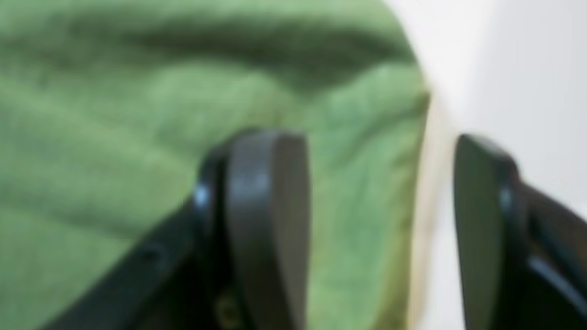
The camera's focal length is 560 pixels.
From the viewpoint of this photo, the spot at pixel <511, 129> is 19.4 cm away.
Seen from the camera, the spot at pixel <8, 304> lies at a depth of 17.8 cm.
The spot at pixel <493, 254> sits 8.7 cm from the camera.
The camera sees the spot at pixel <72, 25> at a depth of 19.8 cm.
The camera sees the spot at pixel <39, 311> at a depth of 17.7 cm.
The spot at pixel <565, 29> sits 20.5 cm from the camera.
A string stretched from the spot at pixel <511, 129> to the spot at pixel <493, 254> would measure 12.0 cm.
